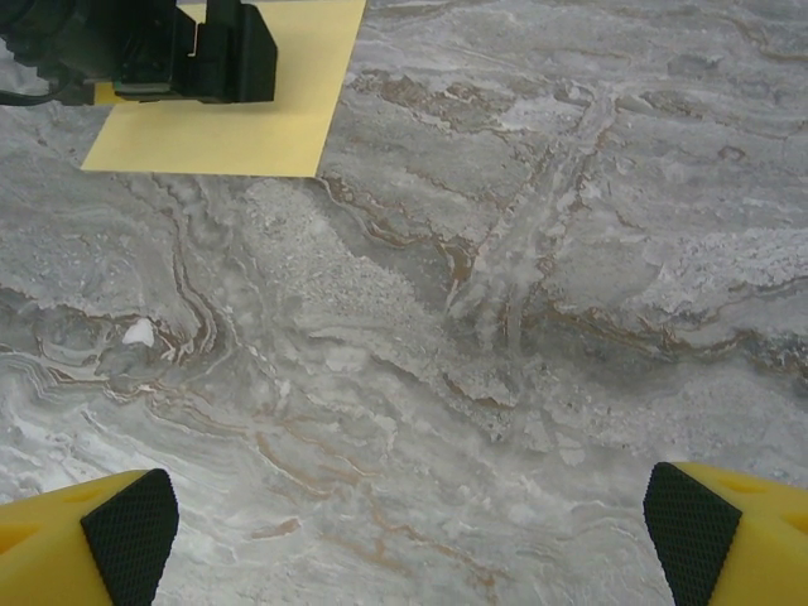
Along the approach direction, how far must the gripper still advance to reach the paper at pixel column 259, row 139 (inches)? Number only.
12.0
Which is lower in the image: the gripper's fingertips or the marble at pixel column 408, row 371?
the gripper's fingertips
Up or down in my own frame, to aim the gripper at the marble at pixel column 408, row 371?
down
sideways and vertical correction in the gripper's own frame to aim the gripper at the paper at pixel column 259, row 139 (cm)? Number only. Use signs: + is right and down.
[-10.6, -2.8]
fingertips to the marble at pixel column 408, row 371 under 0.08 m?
nope
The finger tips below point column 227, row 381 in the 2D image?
yep
